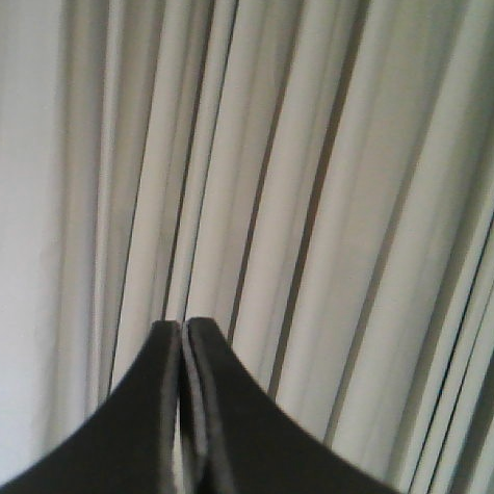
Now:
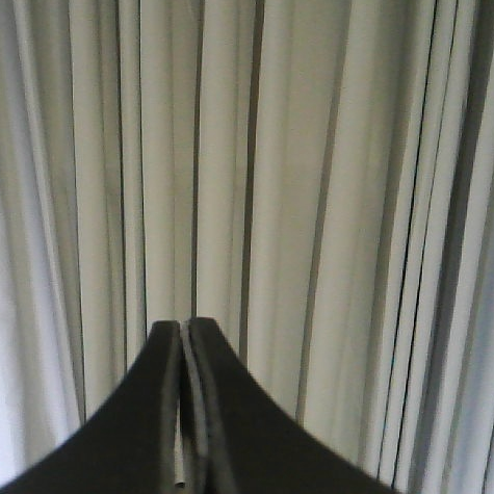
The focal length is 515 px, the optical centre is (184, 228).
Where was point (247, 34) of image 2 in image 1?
[325, 112]
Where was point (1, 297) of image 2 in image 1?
[44, 323]
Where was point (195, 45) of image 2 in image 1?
[271, 114]
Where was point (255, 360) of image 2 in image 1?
hidden
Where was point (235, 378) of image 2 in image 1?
on the gripper
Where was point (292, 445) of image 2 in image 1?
on the gripper
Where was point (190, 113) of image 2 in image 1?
[255, 177]
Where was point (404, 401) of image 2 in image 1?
out of view
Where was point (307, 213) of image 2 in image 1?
[355, 295]
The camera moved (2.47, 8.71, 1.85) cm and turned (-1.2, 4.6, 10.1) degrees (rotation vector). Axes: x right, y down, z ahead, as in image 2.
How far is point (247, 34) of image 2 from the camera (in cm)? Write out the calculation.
Match in image 1: (325, 112)
Lens distortion: small
Without the rotation = (325, 112) rotated by (1.2, -4.6, -10.1) degrees = (259, 84)
Disparity in y = 84 - 34 = 50 px
Pixels from centre = 84 - 228 = -144 px
Depth = (focal length × move down - pixels from centre × move ahead) / disparity = (515 × 8.71 - (-144) × 1.85) / 50 = (4485.65 - (-266.4)) / 50 = 4752.05 / 50 = 95.0 cm
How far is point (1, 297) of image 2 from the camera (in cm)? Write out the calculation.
Match in image 1: (44, 323)
Lens distortion: small
Without the rotation = (44, 323) rotated by (1.2, -4.6, -10.1) degrees = (18, 341)
Disparity in y = 341 - 297 = 44 px
Pixels from centre = 341 - 228 = 113 px
Depth = (focal length × move down - pixels from centre × move ahead) / disparity = (515 × 8.71 - 113 × 1.85) / 44 = (4485.65 - 209.05) / 44 = 4276.6 / 44 = 97.2 cm
